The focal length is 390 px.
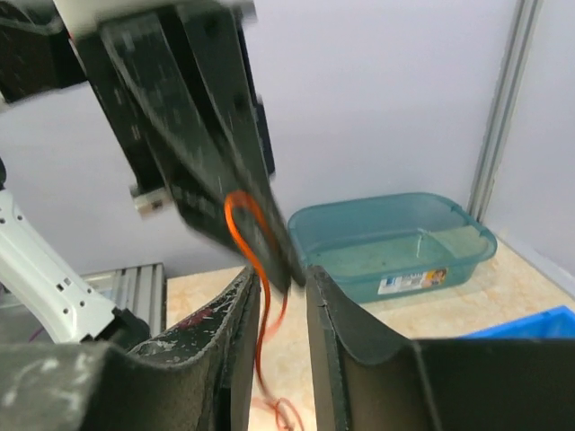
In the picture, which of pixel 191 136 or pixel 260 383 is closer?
pixel 191 136

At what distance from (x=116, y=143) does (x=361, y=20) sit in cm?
46.6

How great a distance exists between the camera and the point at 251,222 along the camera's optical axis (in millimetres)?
162

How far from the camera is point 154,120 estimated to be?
155 mm

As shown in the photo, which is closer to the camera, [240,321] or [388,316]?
[240,321]

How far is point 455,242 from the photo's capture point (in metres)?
0.79

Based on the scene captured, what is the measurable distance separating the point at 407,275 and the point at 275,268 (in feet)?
1.74

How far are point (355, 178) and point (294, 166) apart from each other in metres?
0.14

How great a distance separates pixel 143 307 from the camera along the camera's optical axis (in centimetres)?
69.0

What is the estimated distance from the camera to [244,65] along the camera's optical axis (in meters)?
0.17

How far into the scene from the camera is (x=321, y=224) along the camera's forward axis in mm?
817

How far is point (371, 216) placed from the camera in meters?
0.84

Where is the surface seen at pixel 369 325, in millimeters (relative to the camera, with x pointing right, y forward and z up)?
(19, 87, -25)

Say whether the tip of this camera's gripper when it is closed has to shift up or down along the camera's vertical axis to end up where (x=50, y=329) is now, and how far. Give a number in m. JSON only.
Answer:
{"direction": "down", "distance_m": 0.104}

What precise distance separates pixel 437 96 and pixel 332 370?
2.602ft

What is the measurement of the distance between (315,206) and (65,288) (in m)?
0.50

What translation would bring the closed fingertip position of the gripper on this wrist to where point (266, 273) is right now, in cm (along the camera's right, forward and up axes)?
(-0.8, 1.2, -0.2)

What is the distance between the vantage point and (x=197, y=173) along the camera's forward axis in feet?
0.52

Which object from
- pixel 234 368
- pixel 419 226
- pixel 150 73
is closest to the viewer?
pixel 234 368

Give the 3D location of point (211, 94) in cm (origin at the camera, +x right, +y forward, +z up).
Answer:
(-3.1, 16.1, 5.0)

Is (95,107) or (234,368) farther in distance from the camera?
(95,107)

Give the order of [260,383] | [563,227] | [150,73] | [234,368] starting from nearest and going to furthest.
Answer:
[234,368]
[150,73]
[260,383]
[563,227]

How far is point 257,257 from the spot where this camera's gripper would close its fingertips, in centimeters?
1.8

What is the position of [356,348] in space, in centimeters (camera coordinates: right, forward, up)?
(1.2, 6.9, -2.4)

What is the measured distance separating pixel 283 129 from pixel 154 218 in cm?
29.8

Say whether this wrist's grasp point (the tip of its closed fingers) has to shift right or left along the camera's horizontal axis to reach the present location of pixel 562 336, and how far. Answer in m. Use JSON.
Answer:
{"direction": "right", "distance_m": 0.367}

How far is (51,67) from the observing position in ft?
0.79
